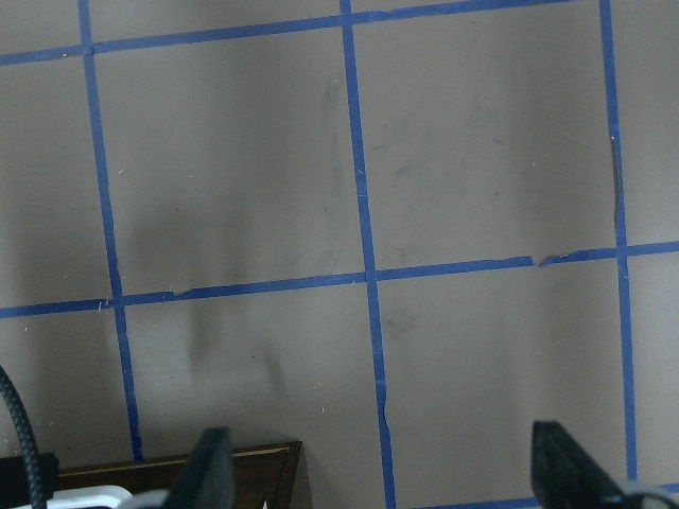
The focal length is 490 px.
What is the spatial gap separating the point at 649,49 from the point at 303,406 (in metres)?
0.47

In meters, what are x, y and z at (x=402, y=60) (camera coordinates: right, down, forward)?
(0.057, -0.180, 0.453)

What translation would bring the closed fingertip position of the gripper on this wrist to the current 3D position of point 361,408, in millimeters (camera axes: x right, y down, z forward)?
(8, 91, 321)

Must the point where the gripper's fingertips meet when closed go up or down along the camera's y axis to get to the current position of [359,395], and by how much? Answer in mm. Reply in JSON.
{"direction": "down", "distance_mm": 78}

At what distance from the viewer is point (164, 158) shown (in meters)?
0.46

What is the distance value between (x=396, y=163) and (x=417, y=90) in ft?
0.23

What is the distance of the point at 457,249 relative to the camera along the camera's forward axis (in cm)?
46.7

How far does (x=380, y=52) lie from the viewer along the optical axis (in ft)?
1.49

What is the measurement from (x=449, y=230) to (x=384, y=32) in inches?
7.57

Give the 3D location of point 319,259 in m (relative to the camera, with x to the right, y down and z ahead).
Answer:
(-0.020, 0.003, 0.470)

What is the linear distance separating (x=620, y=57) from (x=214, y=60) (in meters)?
0.37

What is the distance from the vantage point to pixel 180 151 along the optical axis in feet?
1.52

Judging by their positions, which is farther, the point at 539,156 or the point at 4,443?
the point at 4,443

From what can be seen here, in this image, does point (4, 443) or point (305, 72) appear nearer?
point (305, 72)

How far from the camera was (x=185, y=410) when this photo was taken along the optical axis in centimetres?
48.4

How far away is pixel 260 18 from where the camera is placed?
45.2 centimetres

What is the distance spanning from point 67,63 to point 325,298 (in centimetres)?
32.6

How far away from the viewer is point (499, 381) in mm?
478

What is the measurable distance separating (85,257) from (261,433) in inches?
9.50

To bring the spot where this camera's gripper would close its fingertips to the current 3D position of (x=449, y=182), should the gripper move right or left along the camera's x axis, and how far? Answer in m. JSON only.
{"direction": "right", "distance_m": 0.090}

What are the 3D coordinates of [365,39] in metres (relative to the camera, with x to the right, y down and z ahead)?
(0.023, -0.199, 0.452)

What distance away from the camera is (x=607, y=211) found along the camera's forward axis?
462 millimetres

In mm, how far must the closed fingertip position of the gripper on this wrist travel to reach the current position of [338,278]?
313

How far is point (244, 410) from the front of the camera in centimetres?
48.3
